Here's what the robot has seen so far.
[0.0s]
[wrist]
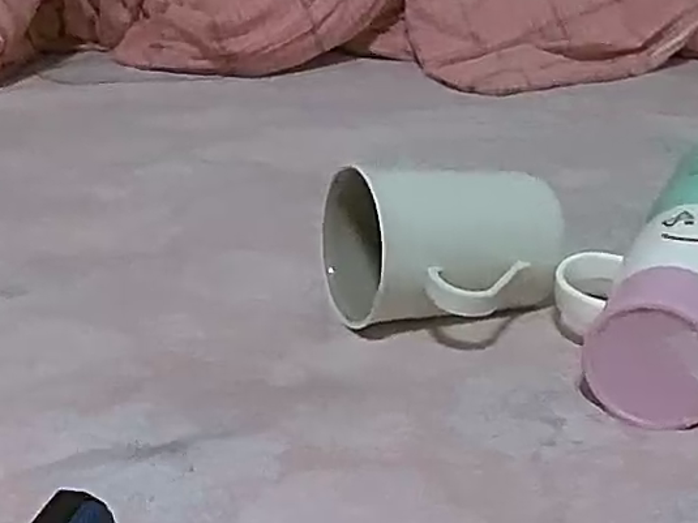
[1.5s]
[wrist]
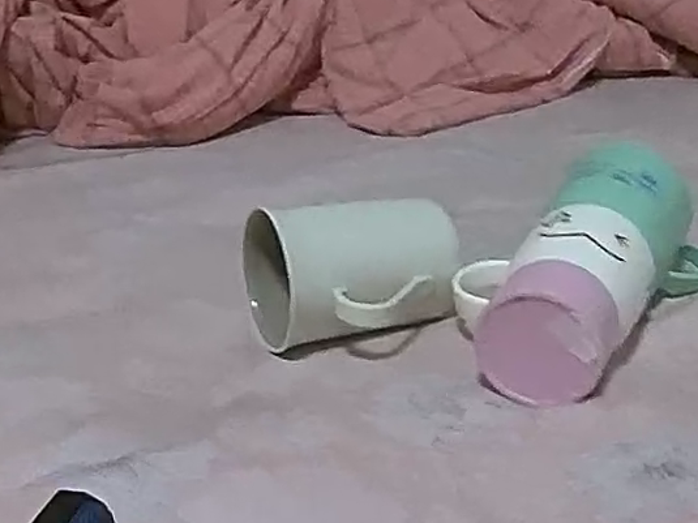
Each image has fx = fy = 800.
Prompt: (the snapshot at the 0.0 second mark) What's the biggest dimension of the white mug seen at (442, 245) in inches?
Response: 5.2 in

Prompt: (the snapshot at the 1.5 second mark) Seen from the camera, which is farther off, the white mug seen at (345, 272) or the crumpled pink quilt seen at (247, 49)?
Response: The crumpled pink quilt

